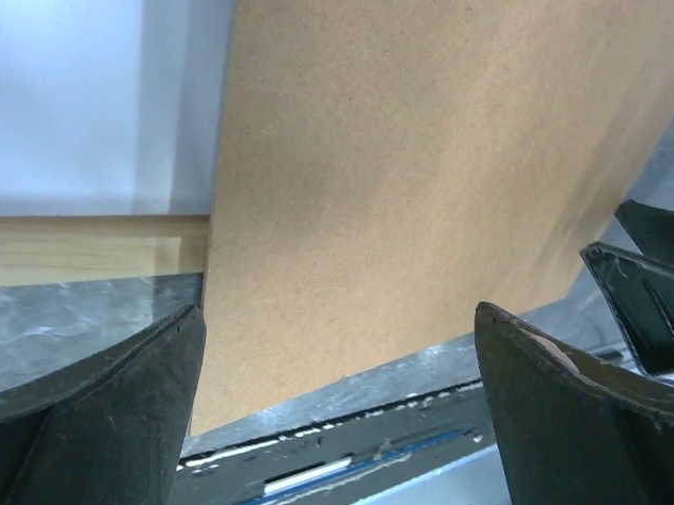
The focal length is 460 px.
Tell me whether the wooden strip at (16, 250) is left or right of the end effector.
left
